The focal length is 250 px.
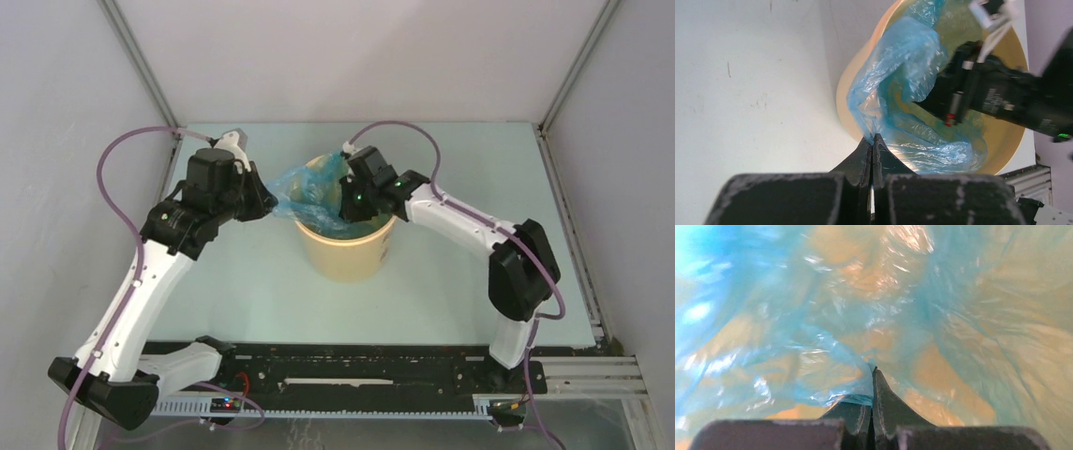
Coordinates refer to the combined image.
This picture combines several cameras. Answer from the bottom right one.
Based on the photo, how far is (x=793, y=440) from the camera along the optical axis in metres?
0.032

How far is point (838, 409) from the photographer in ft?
0.277

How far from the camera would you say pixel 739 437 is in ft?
0.104

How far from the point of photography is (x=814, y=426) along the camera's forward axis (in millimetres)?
34

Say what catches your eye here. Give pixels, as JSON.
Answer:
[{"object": "bag", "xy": [858, 394]}]

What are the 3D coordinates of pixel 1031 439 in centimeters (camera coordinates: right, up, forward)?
(2.1, -1.4, 3.2)

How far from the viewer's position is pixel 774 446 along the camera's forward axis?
31 millimetres

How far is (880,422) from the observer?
0.239 feet

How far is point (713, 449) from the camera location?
0.099 ft

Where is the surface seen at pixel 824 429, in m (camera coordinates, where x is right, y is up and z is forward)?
(-0.007, -0.013, 0.034)

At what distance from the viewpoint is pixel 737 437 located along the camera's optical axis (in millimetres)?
32
